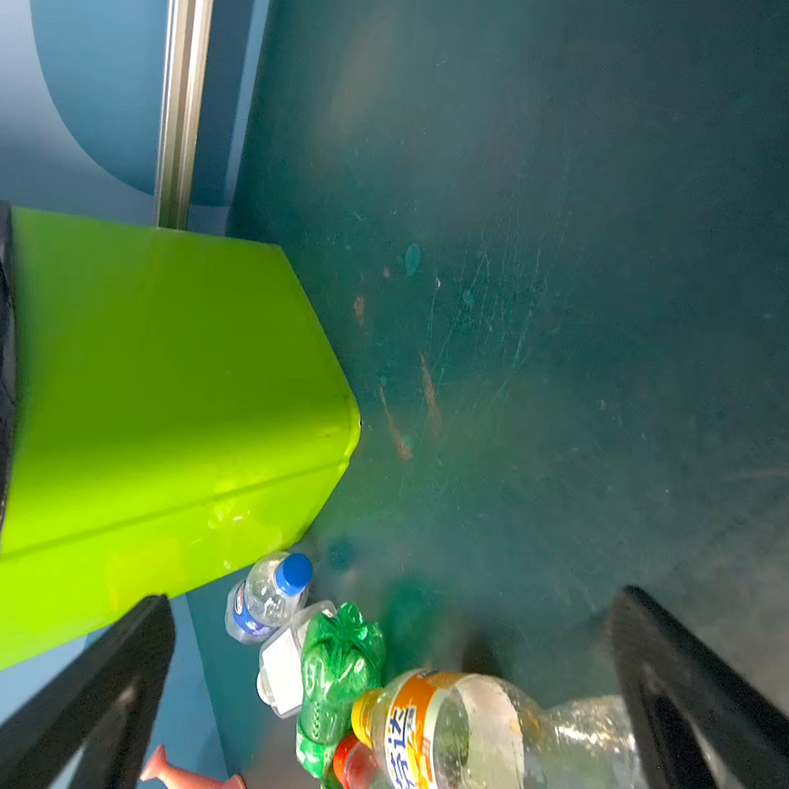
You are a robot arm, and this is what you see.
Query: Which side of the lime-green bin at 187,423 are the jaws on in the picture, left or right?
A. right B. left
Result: A
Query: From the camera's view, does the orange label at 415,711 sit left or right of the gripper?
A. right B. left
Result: A
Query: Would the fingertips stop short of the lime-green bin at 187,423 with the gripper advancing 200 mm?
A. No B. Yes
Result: A
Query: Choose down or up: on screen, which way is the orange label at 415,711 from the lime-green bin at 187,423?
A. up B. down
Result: B
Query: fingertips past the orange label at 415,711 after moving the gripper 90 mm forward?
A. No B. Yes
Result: B
